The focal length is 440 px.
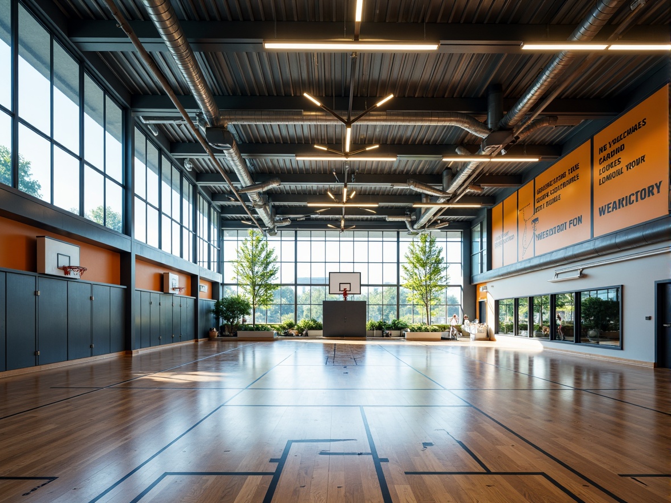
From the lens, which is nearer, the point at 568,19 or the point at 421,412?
the point at 421,412

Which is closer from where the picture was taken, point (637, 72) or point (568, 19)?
point (568, 19)

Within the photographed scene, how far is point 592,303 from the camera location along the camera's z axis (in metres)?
15.3

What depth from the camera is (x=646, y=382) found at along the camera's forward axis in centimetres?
912

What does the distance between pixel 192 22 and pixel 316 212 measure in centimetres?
1267

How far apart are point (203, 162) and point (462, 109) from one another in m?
11.9

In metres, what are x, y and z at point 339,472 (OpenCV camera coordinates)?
(0.03, 1.86, 3.69)

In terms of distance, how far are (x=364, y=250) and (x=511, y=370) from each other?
67.1ft

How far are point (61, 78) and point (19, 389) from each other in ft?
25.0

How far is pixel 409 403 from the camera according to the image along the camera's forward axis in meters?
6.60

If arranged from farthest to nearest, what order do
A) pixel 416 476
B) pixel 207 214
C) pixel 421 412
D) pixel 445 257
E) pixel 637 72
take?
pixel 445 257 > pixel 207 214 > pixel 637 72 > pixel 421 412 > pixel 416 476

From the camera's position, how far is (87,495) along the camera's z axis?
10.6 feet

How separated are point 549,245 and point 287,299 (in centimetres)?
1792

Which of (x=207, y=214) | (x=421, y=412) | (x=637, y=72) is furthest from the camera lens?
(x=207, y=214)

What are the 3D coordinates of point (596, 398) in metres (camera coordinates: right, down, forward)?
(4.23, 2.39, 7.12)

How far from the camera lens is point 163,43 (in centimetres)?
958

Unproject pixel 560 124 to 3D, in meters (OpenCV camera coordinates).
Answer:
(7.13, -4.01, 13.89)

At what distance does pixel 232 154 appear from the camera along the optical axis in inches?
575

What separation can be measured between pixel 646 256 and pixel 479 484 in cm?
1190

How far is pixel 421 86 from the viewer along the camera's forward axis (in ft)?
40.6

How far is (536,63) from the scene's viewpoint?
36.5 ft

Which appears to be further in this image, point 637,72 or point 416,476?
point 637,72

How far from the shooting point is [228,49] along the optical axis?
390 inches
